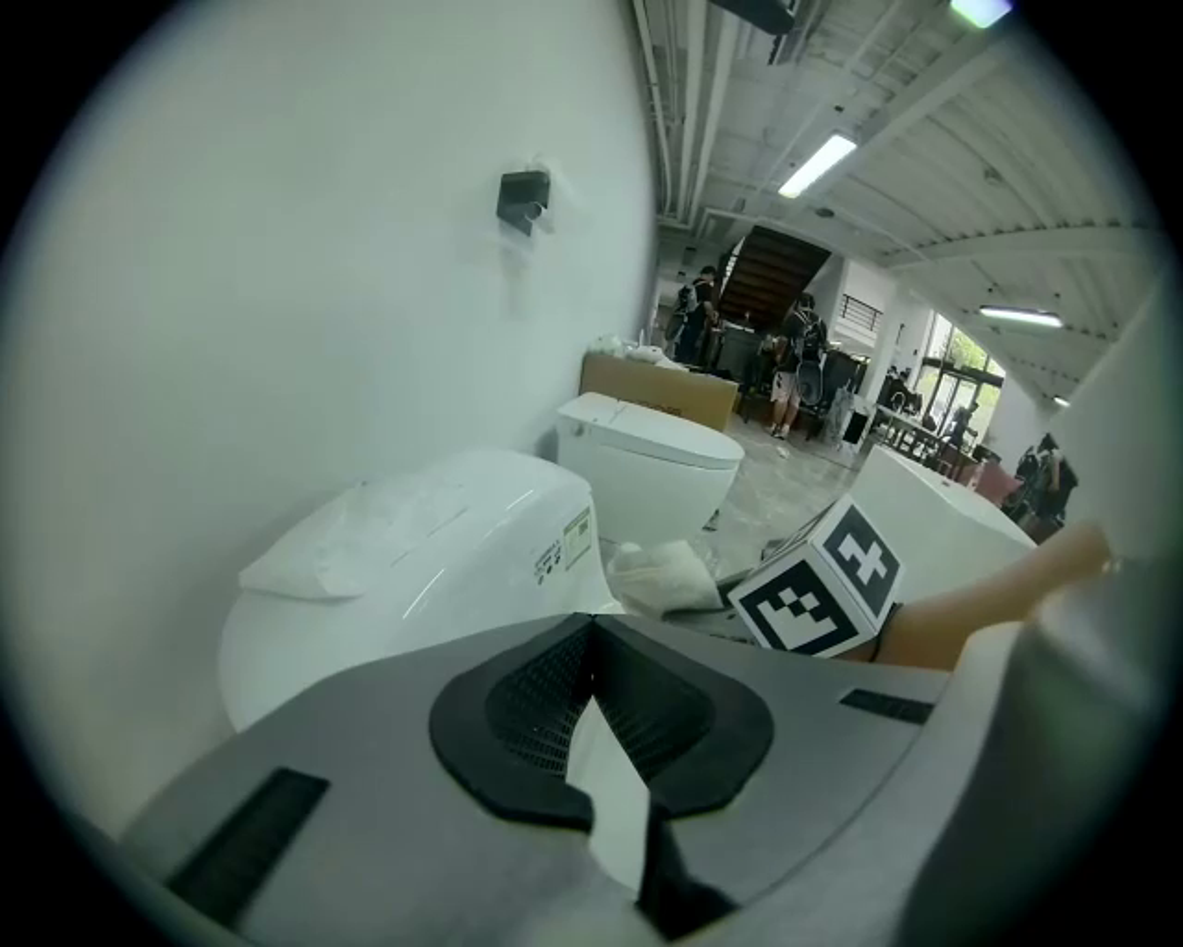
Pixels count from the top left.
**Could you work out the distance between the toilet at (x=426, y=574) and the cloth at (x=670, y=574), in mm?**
200 mm

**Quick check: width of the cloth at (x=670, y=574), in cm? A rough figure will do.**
9 cm

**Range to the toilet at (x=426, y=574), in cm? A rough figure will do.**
15 cm

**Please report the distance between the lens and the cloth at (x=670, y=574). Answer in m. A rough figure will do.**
0.24 m

